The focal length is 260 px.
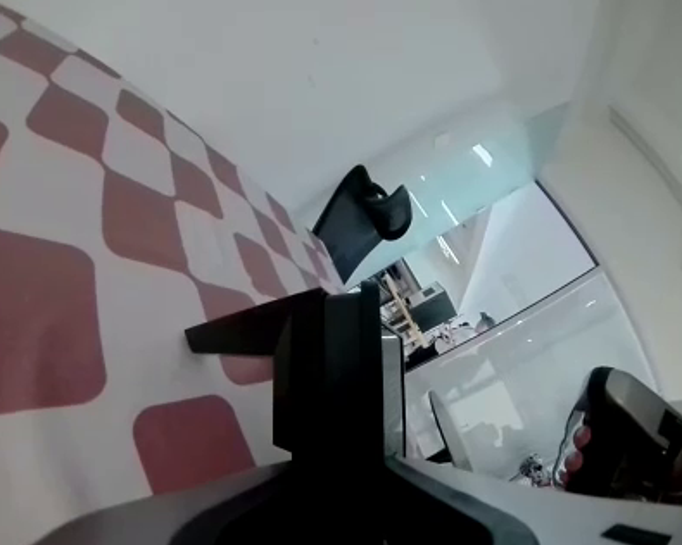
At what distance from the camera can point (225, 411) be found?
0.13 meters

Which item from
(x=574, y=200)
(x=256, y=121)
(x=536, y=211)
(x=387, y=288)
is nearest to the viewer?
(x=256, y=121)

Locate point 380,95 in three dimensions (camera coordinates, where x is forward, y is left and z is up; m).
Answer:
(1.010, -0.155, 0.729)

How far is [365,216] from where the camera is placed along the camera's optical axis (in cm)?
108.6

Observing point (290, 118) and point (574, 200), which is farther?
point (574, 200)

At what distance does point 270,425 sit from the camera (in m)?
0.15

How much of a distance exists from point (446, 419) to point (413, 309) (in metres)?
1.61

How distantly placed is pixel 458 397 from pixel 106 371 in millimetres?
2159

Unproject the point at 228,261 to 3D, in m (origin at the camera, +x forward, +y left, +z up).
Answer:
(0.238, 0.104, 0.013)

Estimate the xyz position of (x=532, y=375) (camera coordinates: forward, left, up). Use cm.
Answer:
(158.4, -144.8, -70.6)

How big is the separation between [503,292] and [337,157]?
228.9 centimetres

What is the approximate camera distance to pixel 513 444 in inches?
58.47

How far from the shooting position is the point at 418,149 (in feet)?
4.37

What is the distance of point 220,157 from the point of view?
373 mm

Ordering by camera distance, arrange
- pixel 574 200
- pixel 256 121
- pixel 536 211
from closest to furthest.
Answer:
pixel 256 121, pixel 574 200, pixel 536 211

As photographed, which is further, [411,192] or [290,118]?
[411,192]

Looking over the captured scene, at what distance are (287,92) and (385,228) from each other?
0.66 metres

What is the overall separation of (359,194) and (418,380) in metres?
1.58

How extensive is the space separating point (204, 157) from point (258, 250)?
15.5cm

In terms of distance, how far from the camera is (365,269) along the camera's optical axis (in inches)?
86.40

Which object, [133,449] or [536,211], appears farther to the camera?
[536,211]

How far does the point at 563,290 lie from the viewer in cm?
164.6

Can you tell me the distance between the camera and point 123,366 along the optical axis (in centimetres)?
9.6
